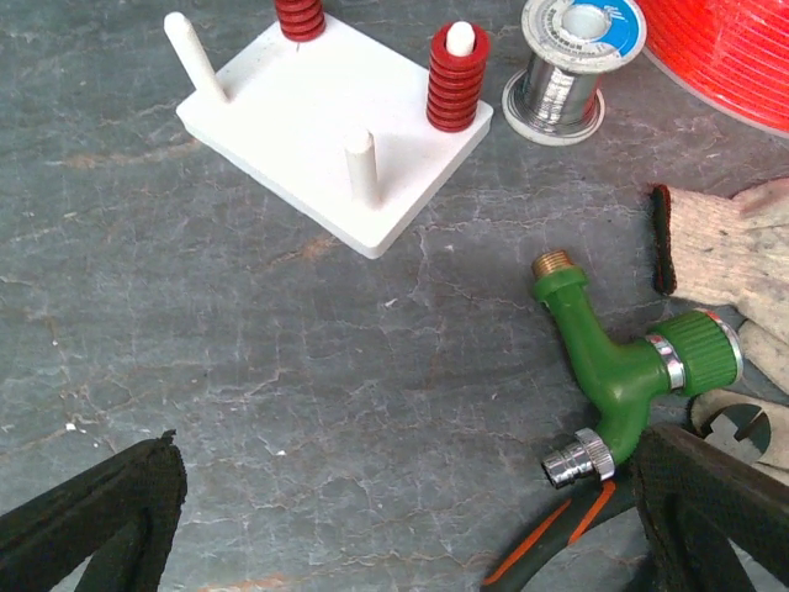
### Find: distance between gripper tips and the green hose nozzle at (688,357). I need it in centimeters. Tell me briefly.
Estimated at 17.8 cm.

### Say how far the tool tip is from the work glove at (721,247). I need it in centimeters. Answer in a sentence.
The gap is 24.9 cm.

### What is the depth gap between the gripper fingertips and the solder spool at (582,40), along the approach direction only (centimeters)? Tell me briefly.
Close to 20.9 cm.

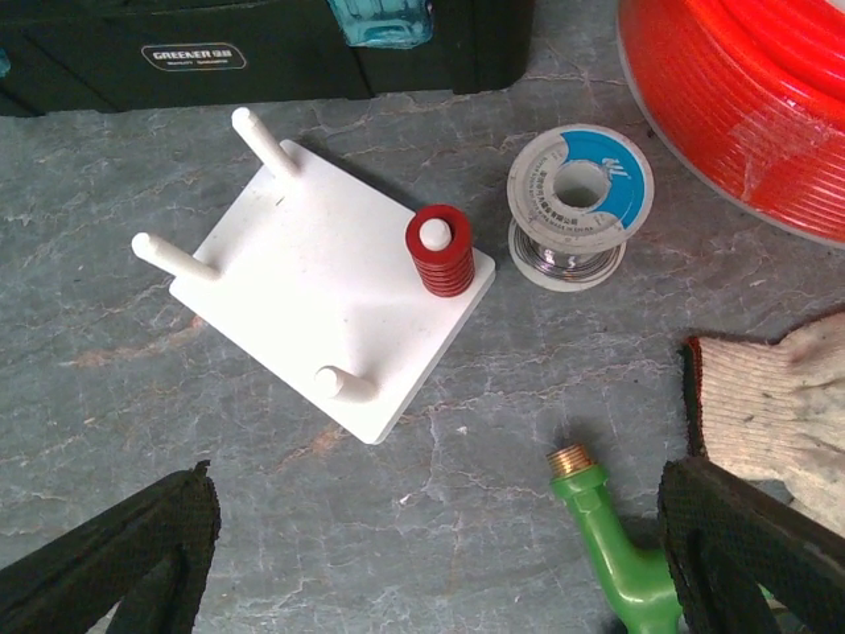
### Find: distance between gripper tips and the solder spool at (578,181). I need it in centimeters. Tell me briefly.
Estimated at 18.4 cm.

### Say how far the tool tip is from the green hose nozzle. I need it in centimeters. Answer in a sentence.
The gap is 18.1 cm.

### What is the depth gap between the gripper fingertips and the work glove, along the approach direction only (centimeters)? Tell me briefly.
Close to 13.2 cm.

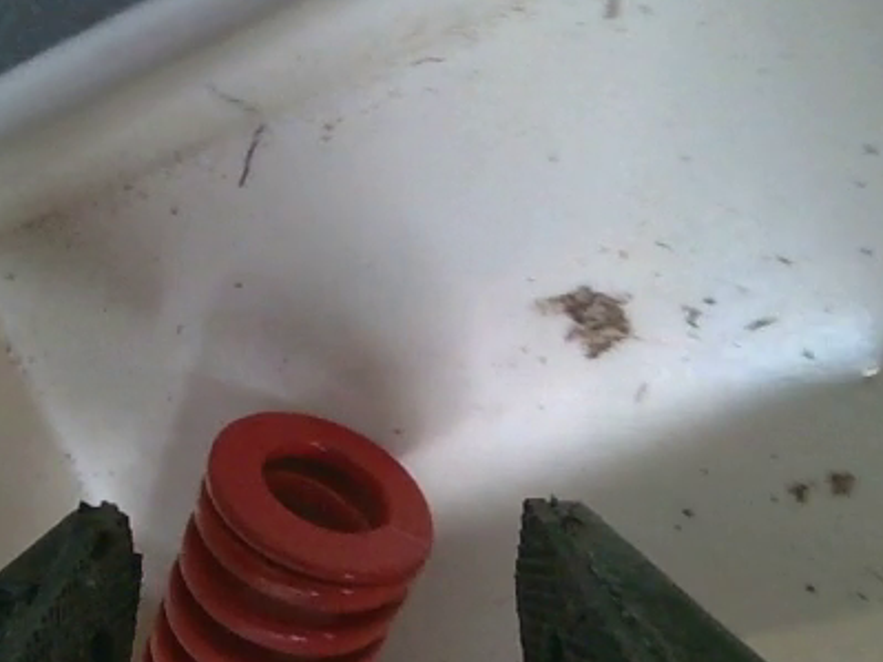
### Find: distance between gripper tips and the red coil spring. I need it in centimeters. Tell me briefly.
Estimated at 0.7 cm.

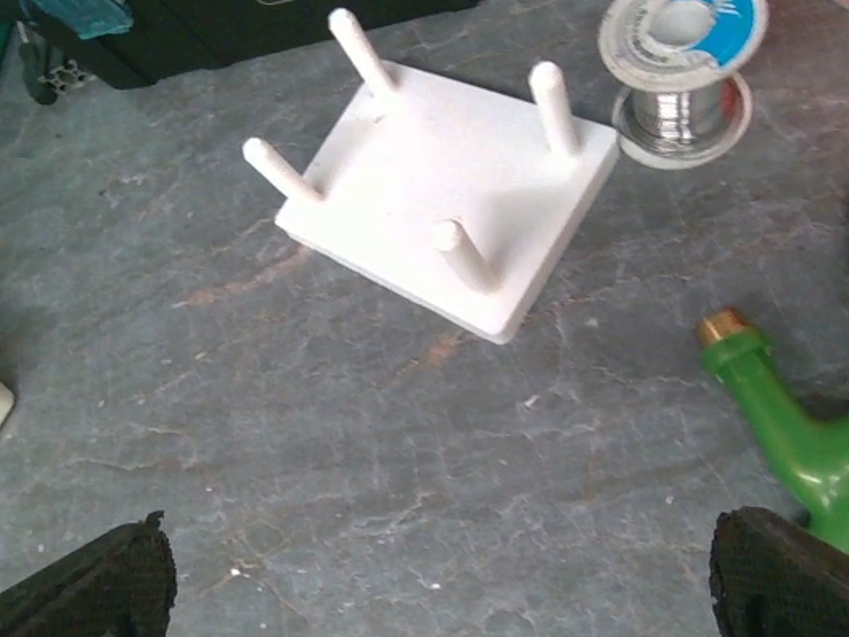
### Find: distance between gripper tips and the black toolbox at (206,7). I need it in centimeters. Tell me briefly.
Estimated at 38.9 cm.

